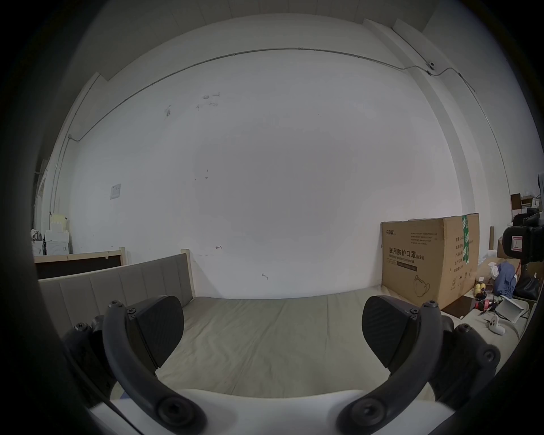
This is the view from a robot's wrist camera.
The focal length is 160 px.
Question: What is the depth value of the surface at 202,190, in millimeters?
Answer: 1189 millimeters

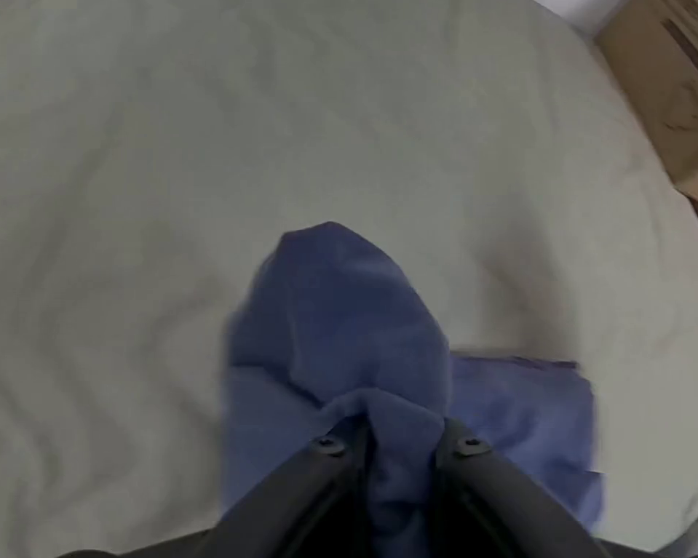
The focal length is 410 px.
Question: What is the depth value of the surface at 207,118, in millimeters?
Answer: 358 millimeters

